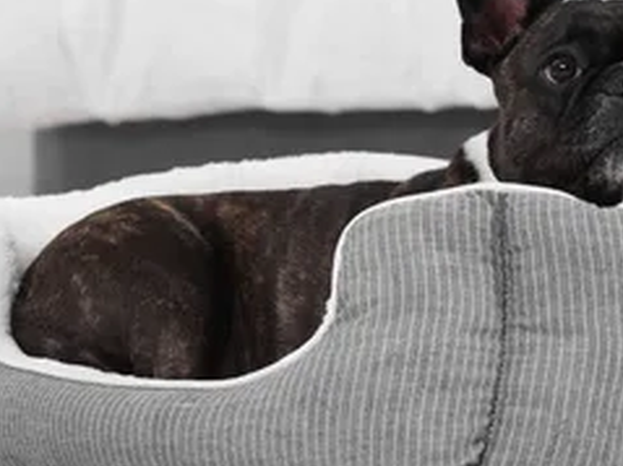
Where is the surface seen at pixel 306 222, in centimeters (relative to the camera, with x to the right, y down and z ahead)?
(0, -1, 178)

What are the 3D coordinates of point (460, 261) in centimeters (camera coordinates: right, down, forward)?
(10, 2, 148)

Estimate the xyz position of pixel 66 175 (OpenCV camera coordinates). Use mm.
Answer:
(-383, -90, 3327)

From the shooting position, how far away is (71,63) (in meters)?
3.16

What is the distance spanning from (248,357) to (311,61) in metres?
1.15

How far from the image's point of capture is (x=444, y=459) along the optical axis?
1.45 meters

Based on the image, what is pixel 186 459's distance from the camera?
1.51 metres

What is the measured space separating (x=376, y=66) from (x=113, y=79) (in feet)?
1.55

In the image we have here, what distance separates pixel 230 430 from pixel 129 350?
0.22 metres

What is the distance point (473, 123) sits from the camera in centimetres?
282

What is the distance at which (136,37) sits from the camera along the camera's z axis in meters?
3.05

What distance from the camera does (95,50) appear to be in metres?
3.12

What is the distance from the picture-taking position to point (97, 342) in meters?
1.70

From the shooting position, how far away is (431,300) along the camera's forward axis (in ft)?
4.82

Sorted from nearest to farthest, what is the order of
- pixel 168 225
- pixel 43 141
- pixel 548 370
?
pixel 548 370 < pixel 168 225 < pixel 43 141

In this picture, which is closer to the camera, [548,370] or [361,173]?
[548,370]

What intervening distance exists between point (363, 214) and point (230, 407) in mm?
168

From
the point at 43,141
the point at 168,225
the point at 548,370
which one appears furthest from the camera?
the point at 43,141

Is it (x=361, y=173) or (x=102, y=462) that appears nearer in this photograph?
(x=102, y=462)

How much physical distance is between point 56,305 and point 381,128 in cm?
124

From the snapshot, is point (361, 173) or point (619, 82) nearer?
point (619, 82)

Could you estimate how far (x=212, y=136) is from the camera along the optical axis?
308 centimetres

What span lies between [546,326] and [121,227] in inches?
16.1
